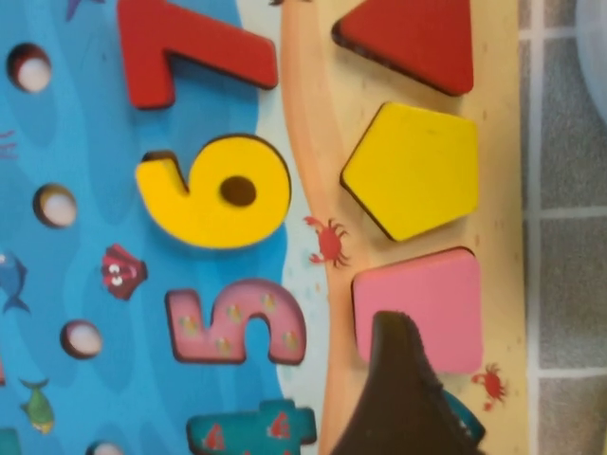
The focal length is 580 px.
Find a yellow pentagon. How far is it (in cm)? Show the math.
Location: (413, 170)
Opposite edges: (397, 241), (426, 109)
Span in the image = √((426 - 397)² + (241 - 109)²) = 135 px
Actual span ≈ 3.4 cm
Distance from the camera = focal length × actual span / span in the image = 580 × 3.4 / 135 = 14.6 cm
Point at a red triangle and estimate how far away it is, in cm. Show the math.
Location: (413, 39)
Opposite edges: (346, 47), (471, 47)
Span in the image = 471 - 346 = 125 px
Actual span ≈ 3.0 cm
Distance from the camera = focal length × actual span / span in the image = 580 × 3.0 / 125 = 13.9 cm
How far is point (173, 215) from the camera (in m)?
0.150
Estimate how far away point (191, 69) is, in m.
0.149
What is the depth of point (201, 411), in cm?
17.0
